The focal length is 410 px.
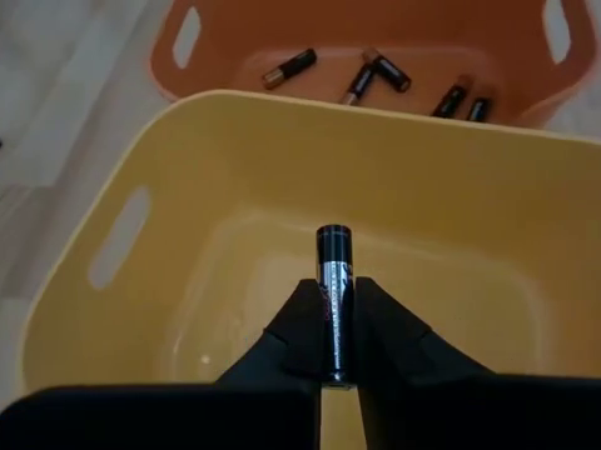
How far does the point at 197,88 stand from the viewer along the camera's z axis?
0.803ft

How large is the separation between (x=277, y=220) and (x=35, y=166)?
186mm

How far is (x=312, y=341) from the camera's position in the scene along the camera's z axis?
7.1 cm

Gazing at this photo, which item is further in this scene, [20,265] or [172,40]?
[20,265]

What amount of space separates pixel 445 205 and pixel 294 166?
72 millimetres

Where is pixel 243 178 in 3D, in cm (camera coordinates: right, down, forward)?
(-3.0, -2.5, 21.5)

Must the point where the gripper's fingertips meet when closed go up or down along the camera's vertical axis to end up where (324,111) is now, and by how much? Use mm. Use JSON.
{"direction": "up", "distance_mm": 65}

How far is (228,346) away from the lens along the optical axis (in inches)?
7.86

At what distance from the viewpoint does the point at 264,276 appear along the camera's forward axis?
21.6 cm

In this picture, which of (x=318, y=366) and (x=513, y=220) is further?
(x=513, y=220)

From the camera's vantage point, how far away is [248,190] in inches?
8.79

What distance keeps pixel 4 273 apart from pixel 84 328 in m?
0.120

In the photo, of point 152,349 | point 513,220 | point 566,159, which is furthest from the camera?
point 152,349

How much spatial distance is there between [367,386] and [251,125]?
136 millimetres

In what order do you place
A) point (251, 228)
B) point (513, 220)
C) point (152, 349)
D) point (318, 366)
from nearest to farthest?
point (318, 366) < point (513, 220) < point (152, 349) < point (251, 228)

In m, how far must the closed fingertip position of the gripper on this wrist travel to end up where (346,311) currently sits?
0.015

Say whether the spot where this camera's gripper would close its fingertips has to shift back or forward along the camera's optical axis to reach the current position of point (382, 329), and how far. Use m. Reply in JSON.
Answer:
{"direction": "back", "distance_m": 0.033}

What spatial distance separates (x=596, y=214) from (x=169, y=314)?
193 millimetres

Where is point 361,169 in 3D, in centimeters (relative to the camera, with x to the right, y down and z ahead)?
(2.7, -2.5, 18.6)

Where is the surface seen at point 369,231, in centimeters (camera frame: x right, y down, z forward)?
(3.6, 0.4, 21.7)

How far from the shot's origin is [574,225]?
0.531 feet

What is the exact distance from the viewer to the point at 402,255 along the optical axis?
0.211 meters

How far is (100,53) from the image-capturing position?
1.110 feet

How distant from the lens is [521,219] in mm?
177

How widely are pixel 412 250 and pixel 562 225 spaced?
67 mm

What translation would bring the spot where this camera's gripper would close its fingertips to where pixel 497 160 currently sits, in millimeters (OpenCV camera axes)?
(69, -44, 50)

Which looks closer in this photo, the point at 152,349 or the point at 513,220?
the point at 513,220
